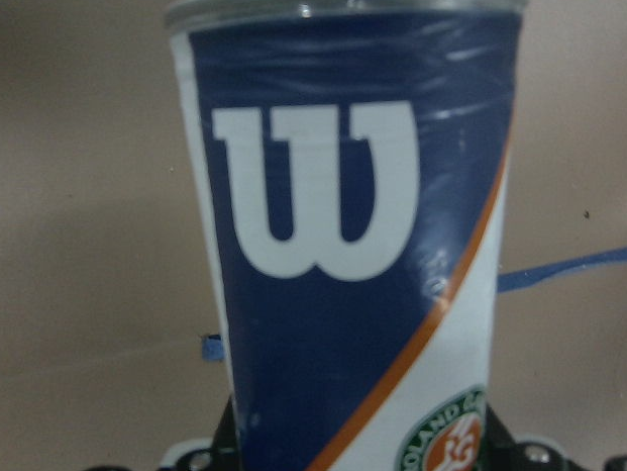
the spot at pixel <559, 241> distance from viewpoint ... 26.6cm
real distance the spot at pixel <550, 78> to the spot at pixel <256, 360> ... 25.3cm
extra camera distance the spot at pixel <593, 341> compared to the spot at pixel <334, 331> ... 18.9cm
the spot at pixel <256, 360> distance to camera ... 9.0cm
line length the spot at pixel <73, 204> to the spot at pixel <334, 331> ... 16.5cm
the spot at pixel <550, 78> depth ... 26.3cm
